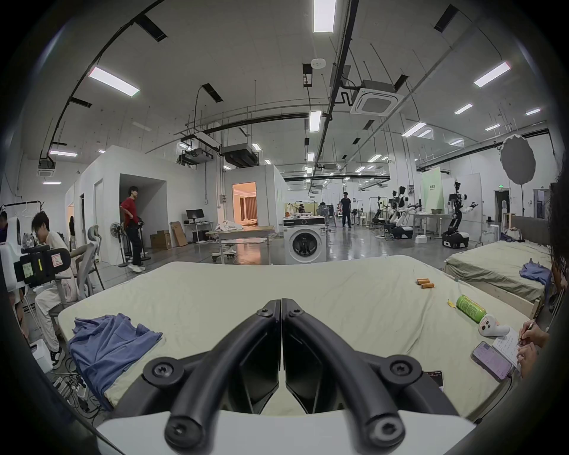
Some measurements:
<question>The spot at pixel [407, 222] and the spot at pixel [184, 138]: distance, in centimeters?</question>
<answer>786 centimeters</answer>
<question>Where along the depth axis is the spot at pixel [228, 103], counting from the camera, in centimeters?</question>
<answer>About 517 centimeters.</answer>
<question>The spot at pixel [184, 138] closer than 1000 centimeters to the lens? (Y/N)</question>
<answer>Y.</answer>
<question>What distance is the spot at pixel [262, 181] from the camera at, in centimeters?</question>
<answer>Looks like 726 centimeters.</answer>
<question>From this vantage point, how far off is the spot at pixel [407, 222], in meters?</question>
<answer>The depth is 4.51 meters.</answer>
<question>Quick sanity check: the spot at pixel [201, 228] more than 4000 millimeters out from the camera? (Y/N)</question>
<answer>Y.</answer>
